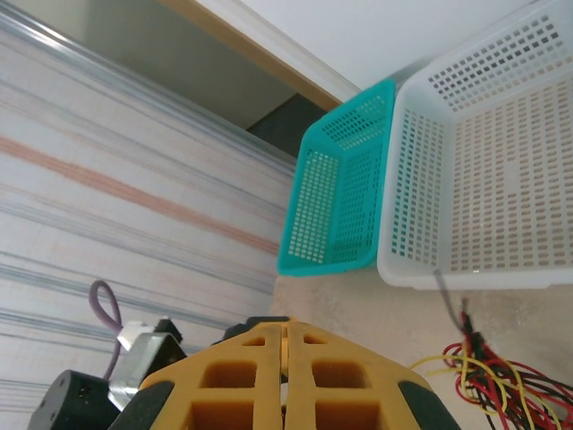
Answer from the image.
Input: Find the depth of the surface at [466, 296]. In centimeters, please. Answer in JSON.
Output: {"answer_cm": 47.6}
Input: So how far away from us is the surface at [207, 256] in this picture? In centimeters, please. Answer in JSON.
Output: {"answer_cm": 87.3}
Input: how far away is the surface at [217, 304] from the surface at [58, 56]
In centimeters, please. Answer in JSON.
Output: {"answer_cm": 65.4}
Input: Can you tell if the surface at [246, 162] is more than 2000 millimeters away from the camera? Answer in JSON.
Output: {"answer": false}
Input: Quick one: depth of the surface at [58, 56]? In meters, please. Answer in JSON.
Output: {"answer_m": 0.749}
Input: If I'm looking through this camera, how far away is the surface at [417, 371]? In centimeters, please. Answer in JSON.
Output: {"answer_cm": 49.5}
